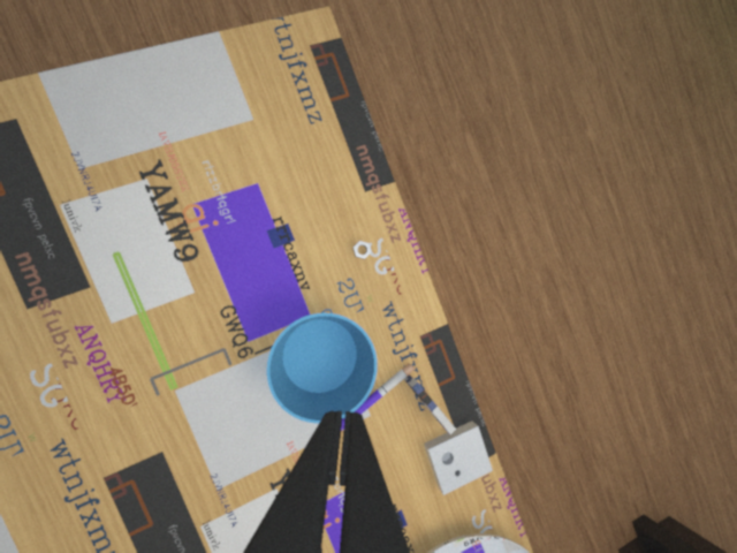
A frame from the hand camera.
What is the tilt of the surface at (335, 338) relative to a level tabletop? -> 0°
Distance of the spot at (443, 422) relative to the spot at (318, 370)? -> 0.161 metres
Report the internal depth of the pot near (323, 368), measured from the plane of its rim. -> 0.058 metres
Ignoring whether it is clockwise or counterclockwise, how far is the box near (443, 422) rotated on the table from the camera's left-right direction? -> 51°
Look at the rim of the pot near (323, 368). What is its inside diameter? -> 0.107 metres
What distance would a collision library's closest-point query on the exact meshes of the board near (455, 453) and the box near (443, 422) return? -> 0.016 metres
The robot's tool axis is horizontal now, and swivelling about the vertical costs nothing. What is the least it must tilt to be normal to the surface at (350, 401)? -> 9°
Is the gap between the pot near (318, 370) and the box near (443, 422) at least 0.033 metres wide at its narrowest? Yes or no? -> Yes
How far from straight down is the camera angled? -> 11°
